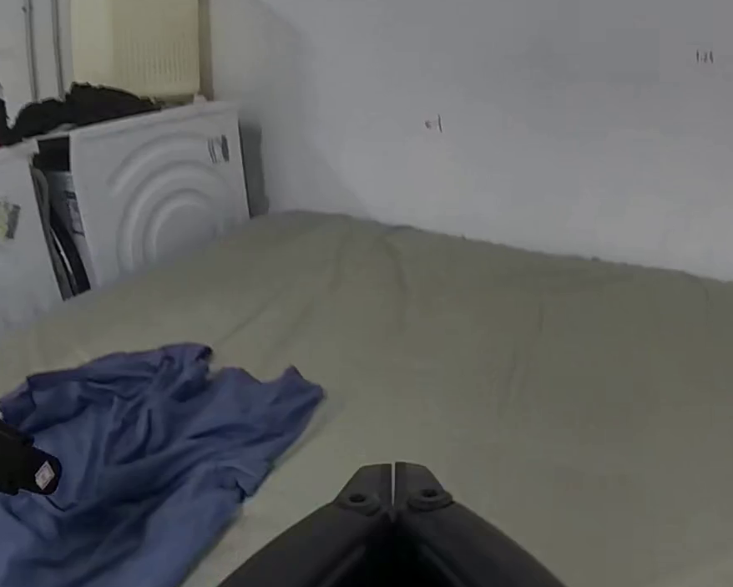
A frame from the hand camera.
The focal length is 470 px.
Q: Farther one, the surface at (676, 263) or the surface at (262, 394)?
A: The surface at (676, 263).
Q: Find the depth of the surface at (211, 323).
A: 76.1 centimeters.
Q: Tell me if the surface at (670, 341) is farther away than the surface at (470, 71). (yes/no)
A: No.
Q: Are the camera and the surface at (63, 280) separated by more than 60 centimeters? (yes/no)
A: Yes.
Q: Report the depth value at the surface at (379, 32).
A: 112.4 centimeters.
